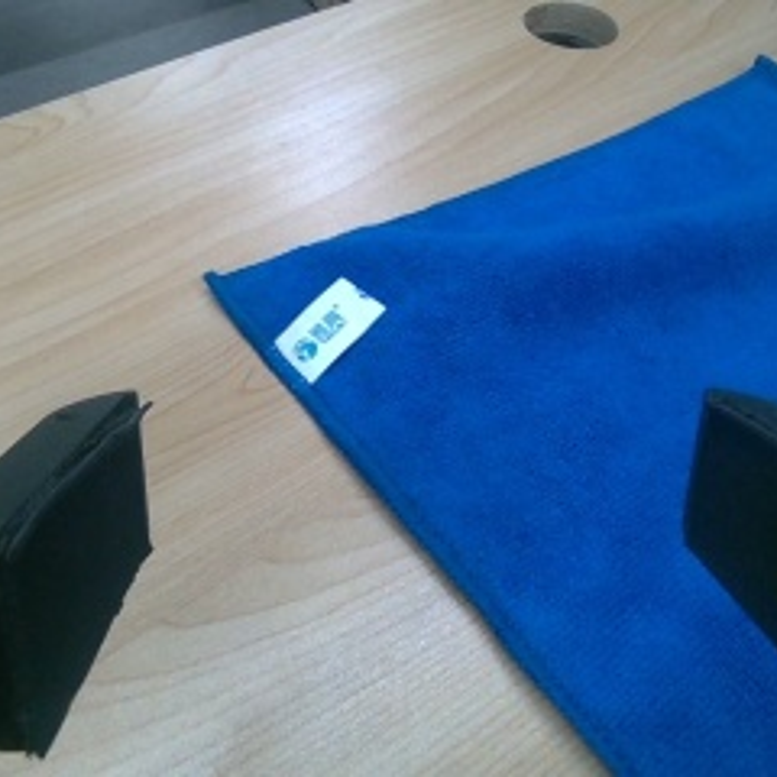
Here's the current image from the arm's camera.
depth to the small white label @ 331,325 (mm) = 230
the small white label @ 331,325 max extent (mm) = 35
